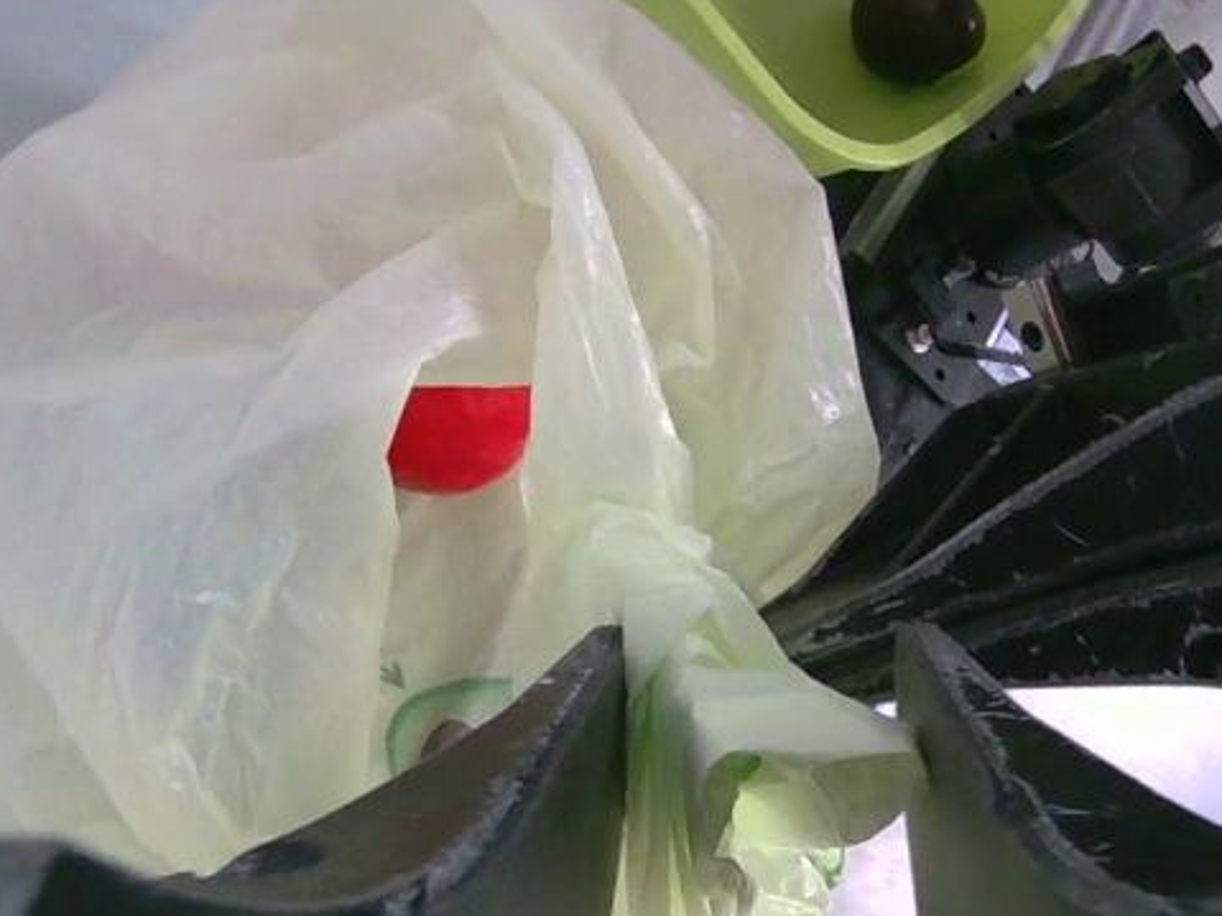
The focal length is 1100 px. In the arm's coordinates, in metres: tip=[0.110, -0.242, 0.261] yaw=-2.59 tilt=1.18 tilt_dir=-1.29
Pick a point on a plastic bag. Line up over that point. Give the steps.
Plastic bag: pixel (427, 205)
Going straight down, the gripper lands at: (345, 718)
Gap right in the picture ≈ -0.035 m (as if seen from straight overhead; perspective puts the point's pixel right of the landing spot)
Gap up in the picture ≈ 0.082 m
Picture right, in the arm's axes = (cos(yaw), sin(yaw)) = (cos(-2.59), sin(-2.59)) = (-0.852, -0.524)
Picture up, in the arm's axes = (-sin(yaw), cos(yaw)) = (0.524, -0.852)
Move = gap right × picture right + gap up × picture up = -0.035 × (-0.852, -0.524) + 0.082 × (0.524, -0.852) = (0.073, -0.052) m
Goal = tip + move = (0.110, -0.242) + (0.073, -0.052) = (0.183, -0.294) m
Distance to move = √(0.073² + (-0.052)²) = 0.090 m
Already lined up (within 0.02 m)? 0.090 ≥ 0.02, so no
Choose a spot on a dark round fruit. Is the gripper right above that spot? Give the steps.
Dark round fruit: pixel (914, 6)
Going straight down, the gripper lands at: (345, 718)
Gap right in the picture ≈ 0.210 m
Gap up in the picture ≈ 0.323 m
Picture right, in the arm's axes = (cos(yaw), sin(yaw)) = (cos(-2.59), sin(-2.59)) = (-0.852, -0.524)
Picture up, in the arm's axes = (-sin(yaw), cos(yaw)) = (0.524, -0.852)
Move = gap right × picture right + gap up × picture up = 0.210 × (-0.852, -0.524) + 0.323 × (0.524, -0.852) = (-0.010, -0.385) m
Goal = tip + move = (0.110, -0.242) + (-0.010, -0.385) = (0.100, -0.627) m
Distance to move = √((-0.010)² + (-0.385)²) = 0.385 m
Lined up (within 0.02 m)? 0.385 ≥ 0.02, so no
